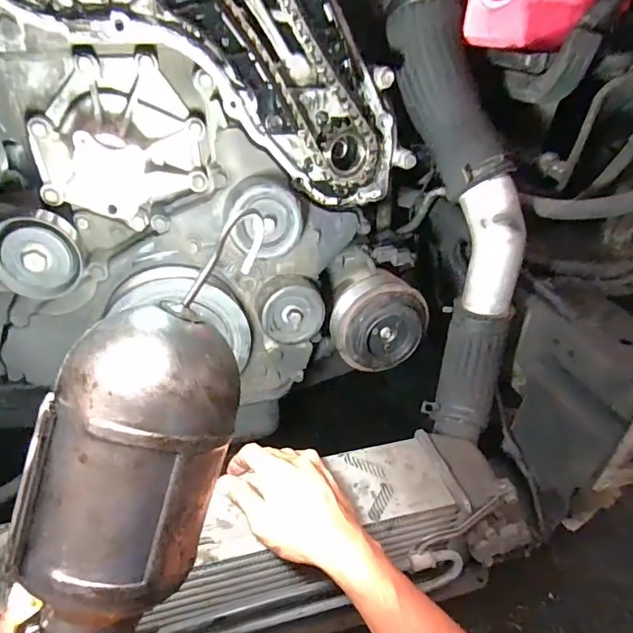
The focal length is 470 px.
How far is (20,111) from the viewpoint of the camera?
1.570 feet

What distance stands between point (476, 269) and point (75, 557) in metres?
0.47

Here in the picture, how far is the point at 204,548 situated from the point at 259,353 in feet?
0.81

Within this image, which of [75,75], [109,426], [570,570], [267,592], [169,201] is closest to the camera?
[109,426]

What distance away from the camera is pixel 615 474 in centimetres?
50.7

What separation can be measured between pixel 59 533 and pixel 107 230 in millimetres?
412

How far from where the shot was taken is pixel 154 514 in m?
0.18

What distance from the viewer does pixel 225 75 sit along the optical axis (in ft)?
1.50

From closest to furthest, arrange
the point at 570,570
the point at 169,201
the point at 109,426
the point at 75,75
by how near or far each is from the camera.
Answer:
the point at 109,426 < the point at 75,75 < the point at 169,201 < the point at 570,570

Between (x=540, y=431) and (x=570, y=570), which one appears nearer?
(x=540, y=431)

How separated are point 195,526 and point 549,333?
49.0cm

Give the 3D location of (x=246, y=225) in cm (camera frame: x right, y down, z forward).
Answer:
(-6.8, -8.4, 47.6)

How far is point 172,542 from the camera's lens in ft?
0.61

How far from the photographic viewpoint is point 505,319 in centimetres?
53.5

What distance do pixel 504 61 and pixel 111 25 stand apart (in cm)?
37.5

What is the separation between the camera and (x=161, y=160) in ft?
1.66

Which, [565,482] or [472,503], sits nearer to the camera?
[472,503]

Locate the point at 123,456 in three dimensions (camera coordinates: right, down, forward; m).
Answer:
(-0.073, 0.054, 0.171)

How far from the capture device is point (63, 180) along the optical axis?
1.636 feet

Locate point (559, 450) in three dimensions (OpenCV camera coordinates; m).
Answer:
(0.296, 0.166, 0.551)

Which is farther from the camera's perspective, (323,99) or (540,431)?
(540,431)

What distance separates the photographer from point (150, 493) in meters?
0.18

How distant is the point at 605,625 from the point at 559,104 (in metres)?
0.91
